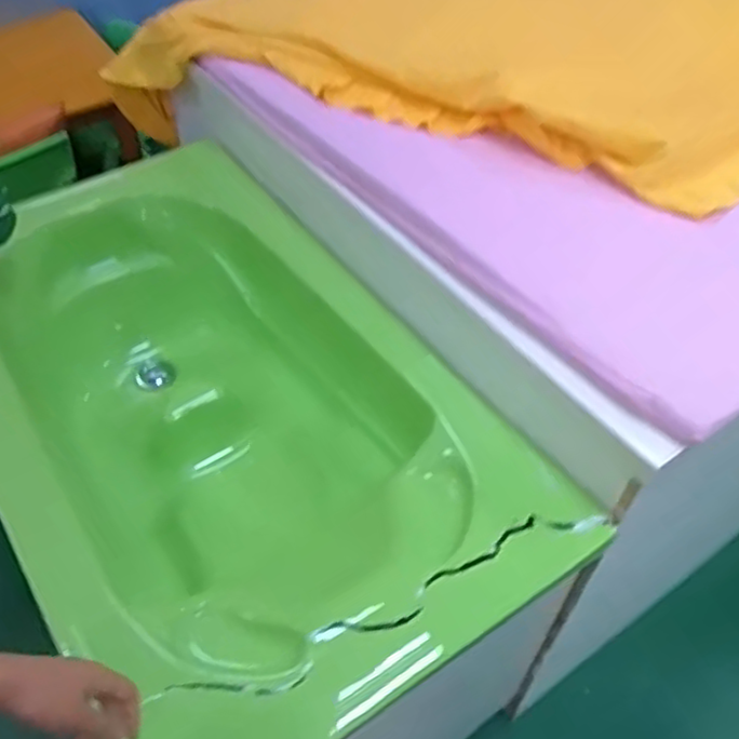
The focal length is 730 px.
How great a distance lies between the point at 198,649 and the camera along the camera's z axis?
73.2 cm

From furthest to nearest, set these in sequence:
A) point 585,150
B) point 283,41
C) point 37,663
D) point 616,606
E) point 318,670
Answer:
1. point 616,606
2. point 283,41
3. point 585,150
4. point 318,670
5. point 37,663

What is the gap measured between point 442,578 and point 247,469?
408mm

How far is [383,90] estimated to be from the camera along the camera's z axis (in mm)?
1091

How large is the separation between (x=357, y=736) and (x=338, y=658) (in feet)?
1.382

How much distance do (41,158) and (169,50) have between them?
1.986 ft

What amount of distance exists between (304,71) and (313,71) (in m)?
0.018

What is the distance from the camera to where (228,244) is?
1.238 m

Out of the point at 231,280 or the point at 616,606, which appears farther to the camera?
the point at 616,606

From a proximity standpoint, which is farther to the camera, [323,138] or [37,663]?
[323,138]

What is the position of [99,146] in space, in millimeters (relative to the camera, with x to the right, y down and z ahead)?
(-805, -665, 2177)

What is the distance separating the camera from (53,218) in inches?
45.19

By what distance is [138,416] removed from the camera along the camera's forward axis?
118.9 centimetres

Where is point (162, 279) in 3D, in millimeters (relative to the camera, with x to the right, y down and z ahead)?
(-348, -152, 1224)

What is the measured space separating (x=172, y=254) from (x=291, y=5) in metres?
0.452

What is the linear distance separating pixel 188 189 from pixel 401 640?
814 mm

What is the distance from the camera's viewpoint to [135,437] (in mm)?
1178

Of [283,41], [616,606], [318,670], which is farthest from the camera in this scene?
[616,606]

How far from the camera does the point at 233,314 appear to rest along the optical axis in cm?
124.6

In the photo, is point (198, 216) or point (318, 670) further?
point (198, 216)

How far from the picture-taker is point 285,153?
3.716ft

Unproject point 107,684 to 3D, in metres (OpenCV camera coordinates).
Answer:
(-0.203, 0.243, 0.556)

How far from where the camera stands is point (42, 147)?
166.9cm
